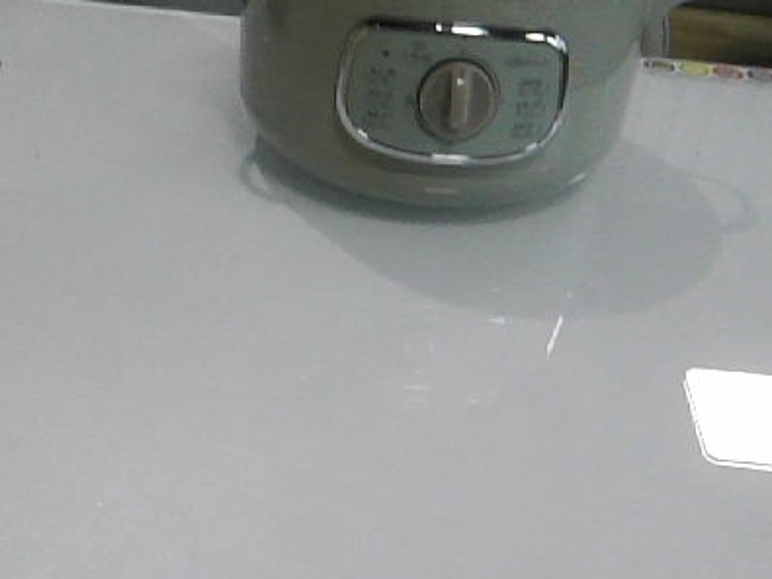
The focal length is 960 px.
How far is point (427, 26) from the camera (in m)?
0.486
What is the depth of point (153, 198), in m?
0.569
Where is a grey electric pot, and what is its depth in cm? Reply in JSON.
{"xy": [436, 87], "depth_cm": 49.8}
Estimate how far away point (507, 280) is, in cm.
53.5
